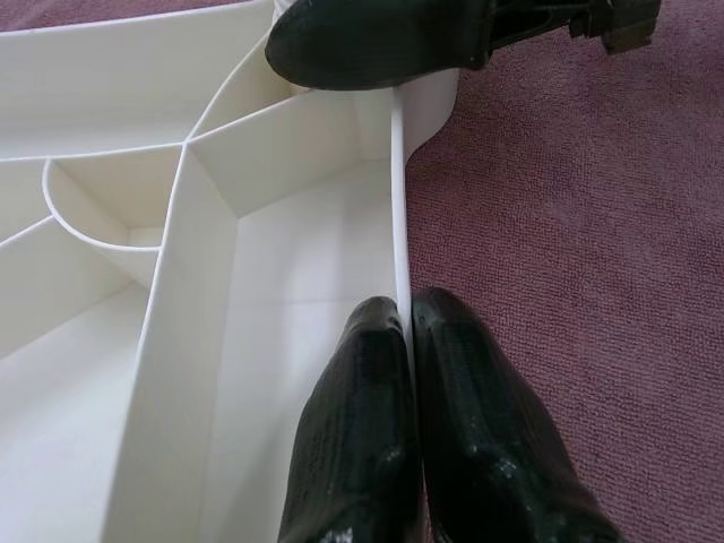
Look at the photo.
Point (475, 421) sits 4.2 cm from the camera.
Point (611, 434) sits 9.4 cm from the camera.
Point (601, 325) sits 10.5 cm from the camera.
Point (618, 428) sits 9.5 cm from the camera.
